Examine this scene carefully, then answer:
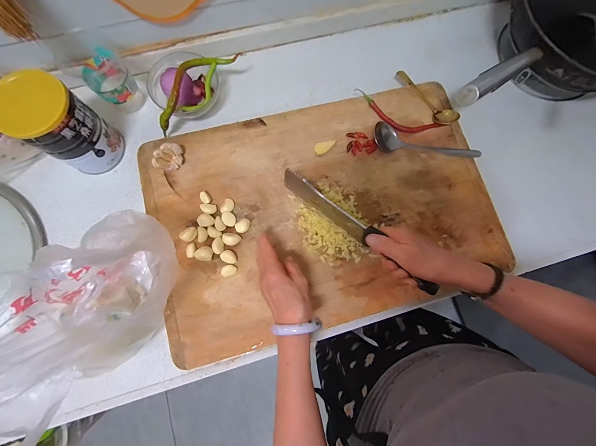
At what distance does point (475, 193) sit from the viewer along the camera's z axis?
0.484 metres

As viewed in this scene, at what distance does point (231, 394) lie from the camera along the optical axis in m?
1.136

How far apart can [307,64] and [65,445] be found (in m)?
0.833

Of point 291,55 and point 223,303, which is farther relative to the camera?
point 291,55

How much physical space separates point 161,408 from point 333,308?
3.643 feet

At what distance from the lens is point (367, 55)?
0.571m

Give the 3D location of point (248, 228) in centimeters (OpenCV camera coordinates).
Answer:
(-8.6, 1.0, 45.8)

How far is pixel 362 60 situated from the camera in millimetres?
568

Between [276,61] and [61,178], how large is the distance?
46.6 centimetres

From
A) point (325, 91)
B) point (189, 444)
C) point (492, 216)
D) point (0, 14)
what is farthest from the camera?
point (189, 444)

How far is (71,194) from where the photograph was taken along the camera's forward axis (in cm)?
47.5

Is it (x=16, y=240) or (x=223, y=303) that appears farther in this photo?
(x=16, y=240)

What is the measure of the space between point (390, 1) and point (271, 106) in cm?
32.6

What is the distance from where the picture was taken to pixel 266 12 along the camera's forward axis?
523 millimetres

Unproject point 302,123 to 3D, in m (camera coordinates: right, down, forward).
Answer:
(0.008, -0.188, 0.497)

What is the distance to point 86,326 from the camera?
1.222 ft

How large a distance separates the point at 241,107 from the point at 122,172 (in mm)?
257

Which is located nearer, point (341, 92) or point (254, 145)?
point (254, 145)

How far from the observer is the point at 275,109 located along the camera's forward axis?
53.0 cm

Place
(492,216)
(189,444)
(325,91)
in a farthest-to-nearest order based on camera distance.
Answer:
1. (189,444)
2. (325,91)
3. (492,216)

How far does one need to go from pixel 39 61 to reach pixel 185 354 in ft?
1.962

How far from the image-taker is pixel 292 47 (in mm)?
558

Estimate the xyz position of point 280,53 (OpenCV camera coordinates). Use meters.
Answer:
(-0.036, -0.355, 0.553)
